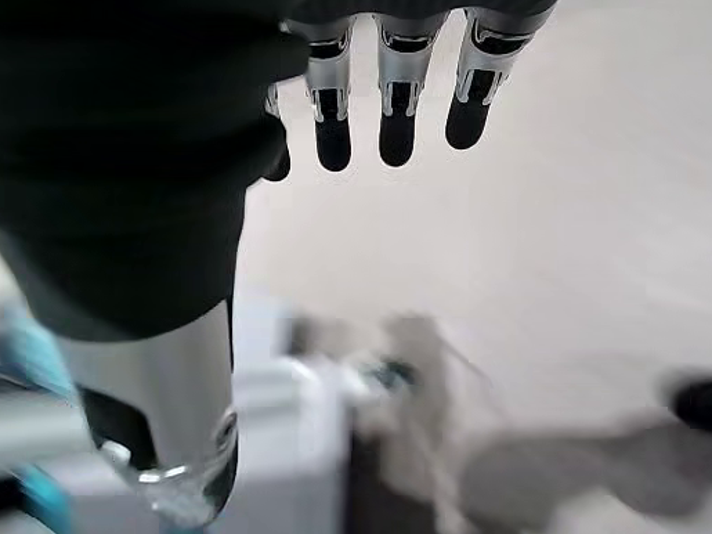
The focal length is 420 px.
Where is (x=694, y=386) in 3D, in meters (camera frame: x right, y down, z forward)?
(0.415, 0.146, 0.506)

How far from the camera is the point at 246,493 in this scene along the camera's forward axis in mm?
497

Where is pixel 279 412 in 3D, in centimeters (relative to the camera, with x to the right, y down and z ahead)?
(-9.3, 17.9, 53.3)

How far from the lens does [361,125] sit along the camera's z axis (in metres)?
0.90

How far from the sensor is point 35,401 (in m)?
0.35

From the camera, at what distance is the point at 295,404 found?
1.806 ft

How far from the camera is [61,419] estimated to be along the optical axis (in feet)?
1.18

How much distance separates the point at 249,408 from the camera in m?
0.50

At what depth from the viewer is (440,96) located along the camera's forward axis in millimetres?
778

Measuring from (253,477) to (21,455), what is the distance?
239 mm

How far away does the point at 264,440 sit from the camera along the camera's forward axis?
0.52m

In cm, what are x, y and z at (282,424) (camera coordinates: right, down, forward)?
(-8.9, 19.3, 53.5)

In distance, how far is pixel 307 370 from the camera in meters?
0.56
